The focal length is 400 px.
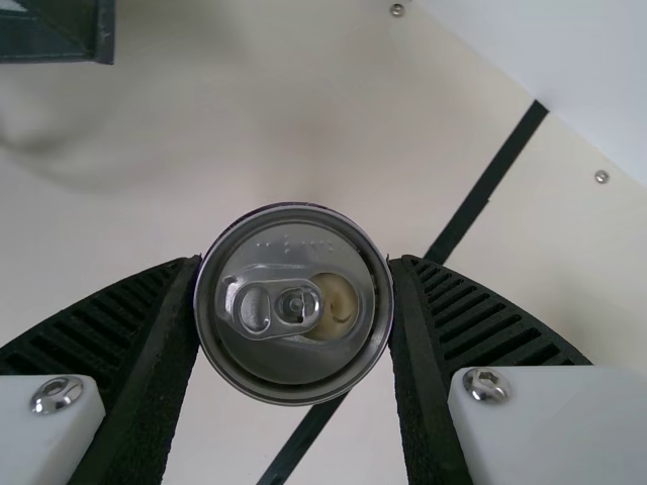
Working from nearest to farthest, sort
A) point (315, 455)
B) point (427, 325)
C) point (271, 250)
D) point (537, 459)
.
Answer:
point (537, 459)
point (427, 325)
point (271, 250)
point (315, 455)

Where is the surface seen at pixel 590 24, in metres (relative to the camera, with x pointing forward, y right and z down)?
(0.300, 0.203, -0.166)

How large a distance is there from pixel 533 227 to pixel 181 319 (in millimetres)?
359

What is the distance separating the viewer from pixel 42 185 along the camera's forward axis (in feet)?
1.059

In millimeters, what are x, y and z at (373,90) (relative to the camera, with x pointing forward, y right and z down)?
(367, 46, -140)

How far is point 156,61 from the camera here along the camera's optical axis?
34.7cm

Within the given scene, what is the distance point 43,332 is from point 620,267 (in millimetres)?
450

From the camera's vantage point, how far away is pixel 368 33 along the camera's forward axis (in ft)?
1.227

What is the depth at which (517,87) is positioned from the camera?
0.385 meters

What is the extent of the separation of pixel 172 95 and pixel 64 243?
0.153 meters

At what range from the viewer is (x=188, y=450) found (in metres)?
0.310

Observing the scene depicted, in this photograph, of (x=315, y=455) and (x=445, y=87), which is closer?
(x=315, y=455)

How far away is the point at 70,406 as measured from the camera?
6.0 cm

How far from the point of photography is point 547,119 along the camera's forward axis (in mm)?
385

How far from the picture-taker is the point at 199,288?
0.105 m

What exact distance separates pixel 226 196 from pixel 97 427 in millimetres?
287

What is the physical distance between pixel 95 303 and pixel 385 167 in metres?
0.301

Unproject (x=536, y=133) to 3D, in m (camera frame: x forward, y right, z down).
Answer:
(0.382, 0.205, -0.105)

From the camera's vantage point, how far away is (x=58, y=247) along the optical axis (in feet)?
1.042

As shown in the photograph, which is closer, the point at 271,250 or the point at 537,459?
the point at 537,459

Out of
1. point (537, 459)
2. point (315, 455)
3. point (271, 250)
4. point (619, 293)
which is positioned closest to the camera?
point (537, 459)

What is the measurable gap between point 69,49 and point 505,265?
35.6 cm
